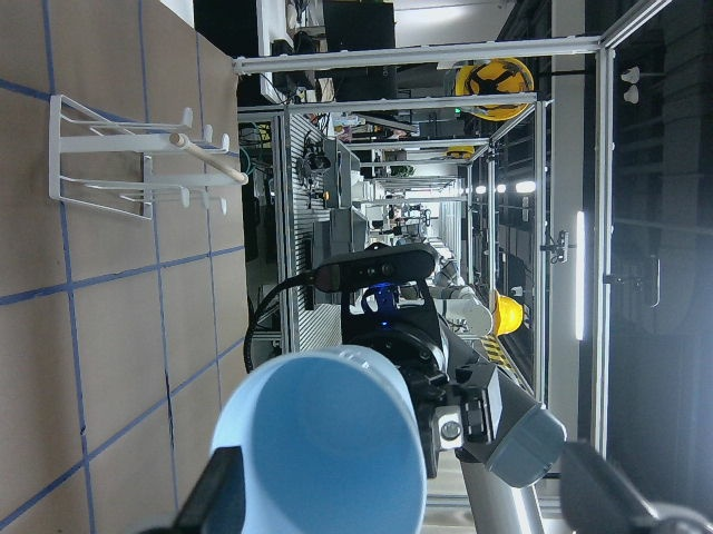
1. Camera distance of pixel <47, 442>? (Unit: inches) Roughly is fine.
25 in
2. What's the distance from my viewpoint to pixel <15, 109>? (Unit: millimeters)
585 mm
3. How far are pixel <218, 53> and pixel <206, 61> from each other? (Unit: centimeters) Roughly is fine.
9 cm
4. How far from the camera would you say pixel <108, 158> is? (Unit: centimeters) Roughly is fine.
77 cm
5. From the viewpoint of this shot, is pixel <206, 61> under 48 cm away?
no
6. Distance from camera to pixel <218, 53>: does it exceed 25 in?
yes
